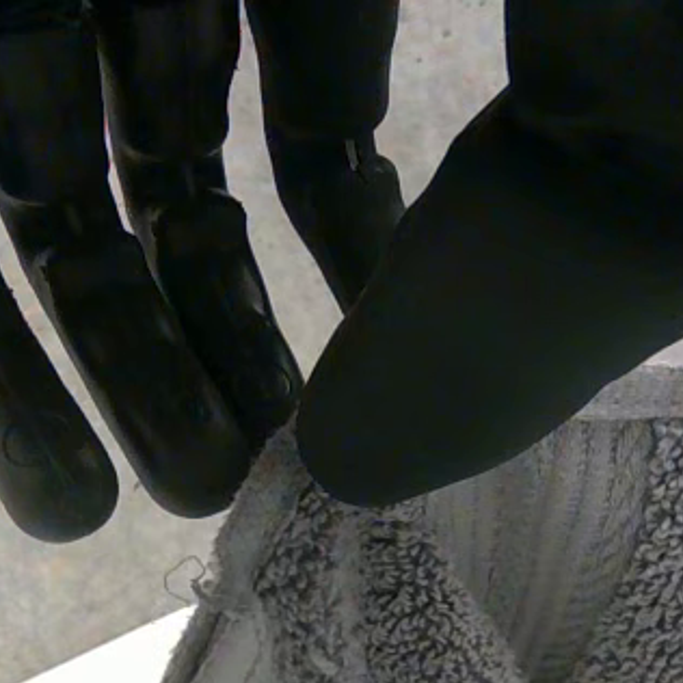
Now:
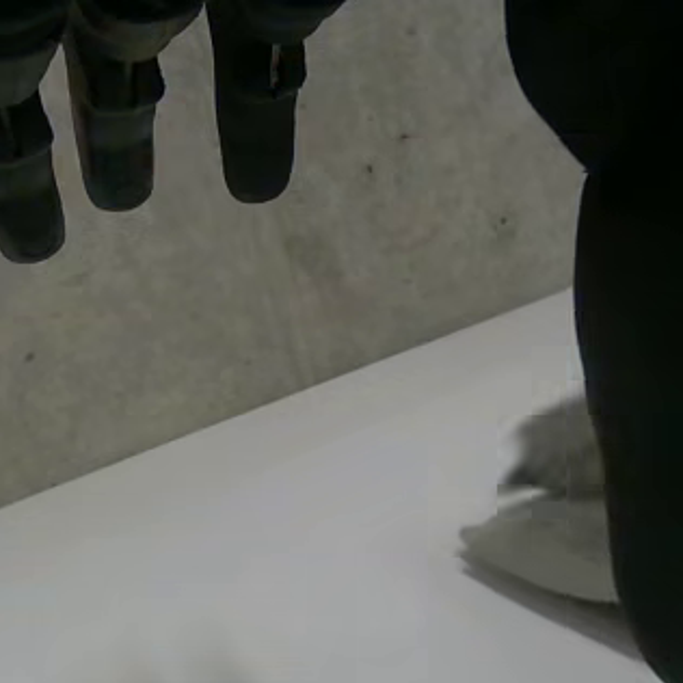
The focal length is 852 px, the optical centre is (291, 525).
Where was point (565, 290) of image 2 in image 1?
hidden
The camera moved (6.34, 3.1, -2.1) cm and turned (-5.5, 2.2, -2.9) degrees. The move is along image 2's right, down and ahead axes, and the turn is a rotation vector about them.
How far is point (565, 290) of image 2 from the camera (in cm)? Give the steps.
Same point in image 1: hidden, so can't triangulate
Depth by eye ~ 78.0 cm
